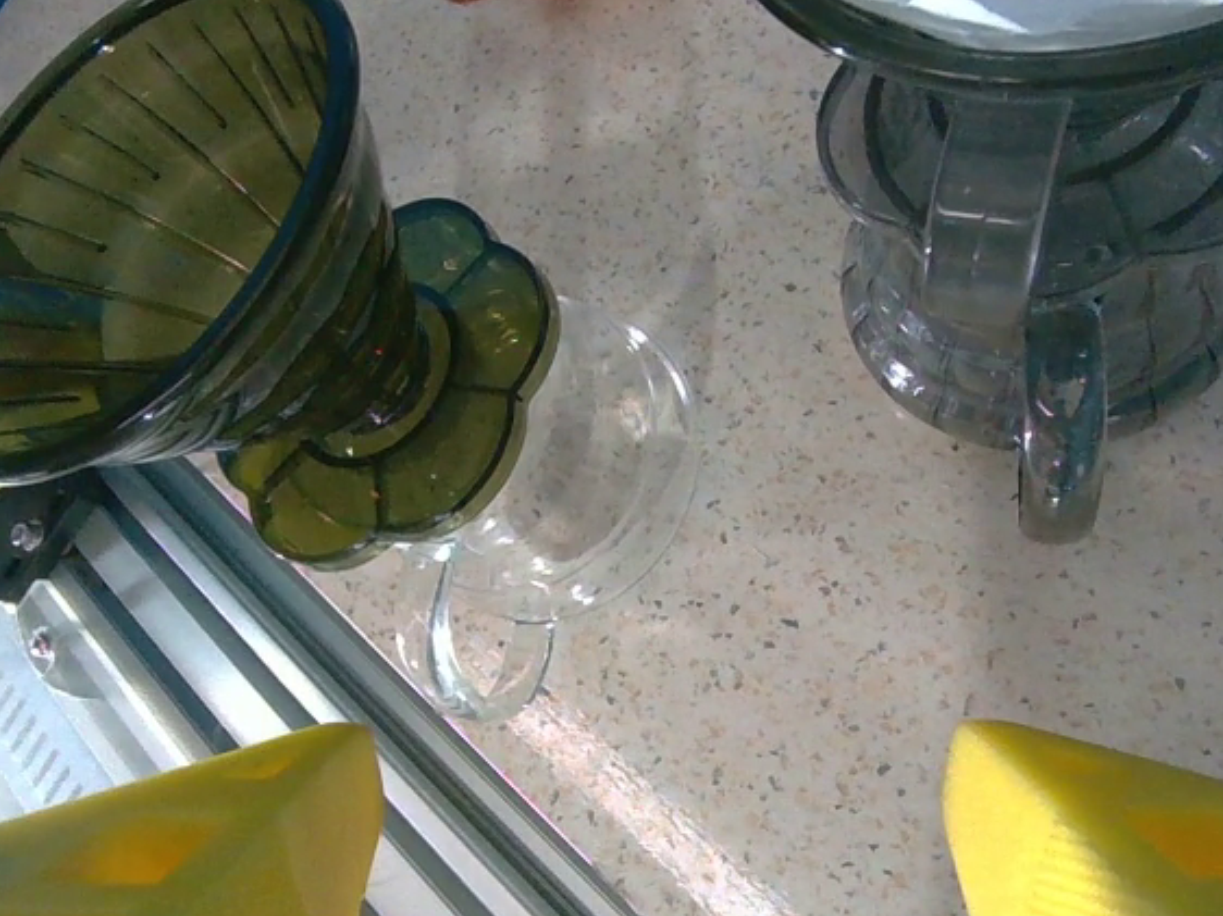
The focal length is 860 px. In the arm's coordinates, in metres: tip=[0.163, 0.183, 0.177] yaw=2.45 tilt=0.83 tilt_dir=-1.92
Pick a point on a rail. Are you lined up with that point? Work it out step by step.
Rail: at (275, 636)
Going straight down, the gripper lands at: (864, 733)
Offset right in the picture ≈ -0.222 m
Offset up in the picture ≈ 0.036 m
Picture right, in the arm's axes = (cos(yaw), sin(yaw)) = (cos(2.45), sin(2.45)) = (-0.770, 0.638)
Picture up, in the arm's axes = (-sin(yaw), cos(yaw)) = (-0.638, -0.770)
Move = offset right × picture right + offset up × picture up = -0.222 × (-0.770, 0.638) + 0.036 × (-0.638, -0.770) = (0.148, -0.169) m
New position = tip + move = (0.163, 0.183) + (0.148, -0.169) = (0.311, 0.014) m
Distance to move = √(0.148² + (-0.169)²) = 0.225 m
Lined up (within 0.02 m)? 0.225 ≥ 0.02, so no
